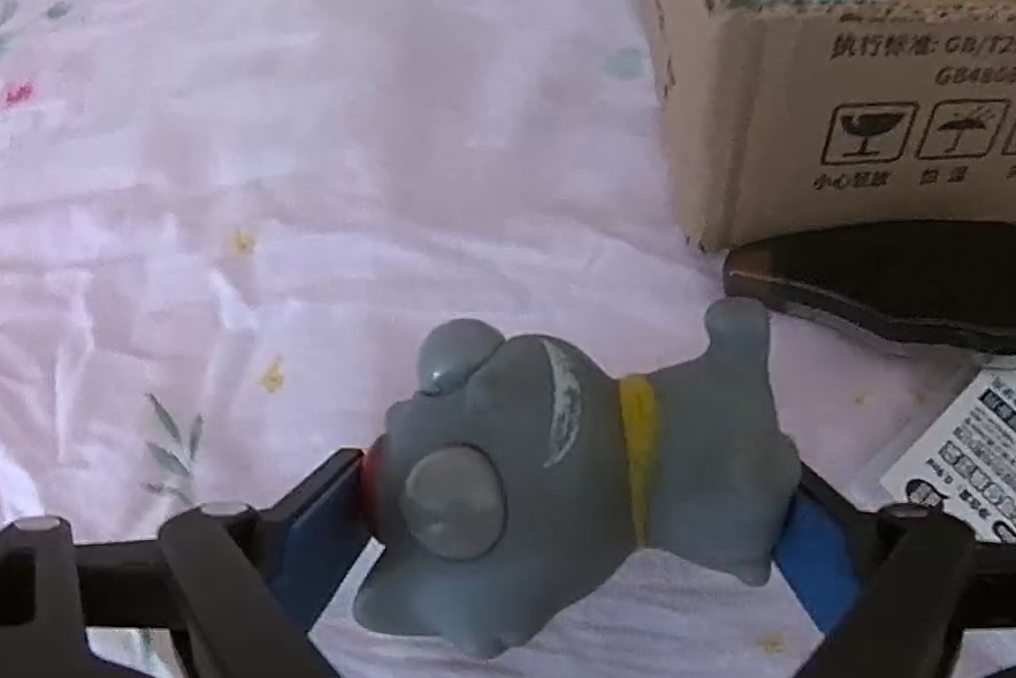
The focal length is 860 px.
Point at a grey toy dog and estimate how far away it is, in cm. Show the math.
Position in the image: (511, 485)
Edge pixels: (367, 496), (799, 464)
Size in pixels = √((799 − 367)² + (496 − 464)²) = 433 px
Physical size ≈ 6.7 cm
Distance = focal length × physical size ÷ size in pixels = 860 × 6.7 ÷ 433 = 13.3 cm
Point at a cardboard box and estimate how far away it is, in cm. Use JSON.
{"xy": [953, 100], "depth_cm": 17.2}
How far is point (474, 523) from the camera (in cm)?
11.9
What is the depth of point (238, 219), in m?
0.220
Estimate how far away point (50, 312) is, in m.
0.203
